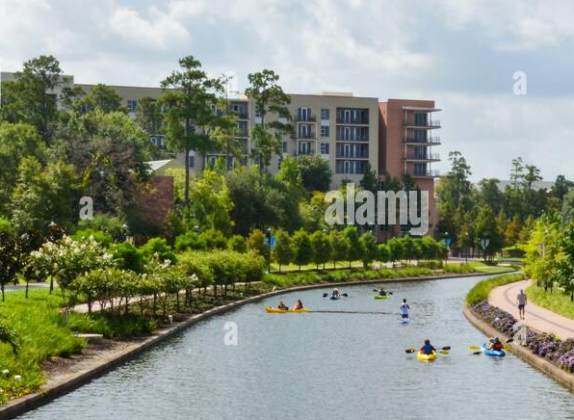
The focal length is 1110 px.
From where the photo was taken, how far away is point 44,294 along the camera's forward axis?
167 ft

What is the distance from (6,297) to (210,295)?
25.2 meters

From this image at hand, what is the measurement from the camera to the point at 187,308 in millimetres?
59924

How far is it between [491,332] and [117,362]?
19.3 metres

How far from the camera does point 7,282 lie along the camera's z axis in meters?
64.6

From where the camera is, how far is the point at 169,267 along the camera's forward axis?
181ft

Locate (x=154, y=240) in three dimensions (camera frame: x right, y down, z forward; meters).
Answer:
(-7.58, 1.77, 64.99)

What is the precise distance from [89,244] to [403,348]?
13201mm

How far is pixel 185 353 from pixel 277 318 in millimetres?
17855

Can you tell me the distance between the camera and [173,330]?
49226 mm

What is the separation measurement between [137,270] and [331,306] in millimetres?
20956

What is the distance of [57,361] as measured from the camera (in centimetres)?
3512

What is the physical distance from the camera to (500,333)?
48102 millimetres

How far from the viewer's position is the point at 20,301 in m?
44.1

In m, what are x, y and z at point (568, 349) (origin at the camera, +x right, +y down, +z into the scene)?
(9.47, 4.68, 36.76)

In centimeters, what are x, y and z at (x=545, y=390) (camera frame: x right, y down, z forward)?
(750, 524, 3172)

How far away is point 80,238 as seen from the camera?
4832cm
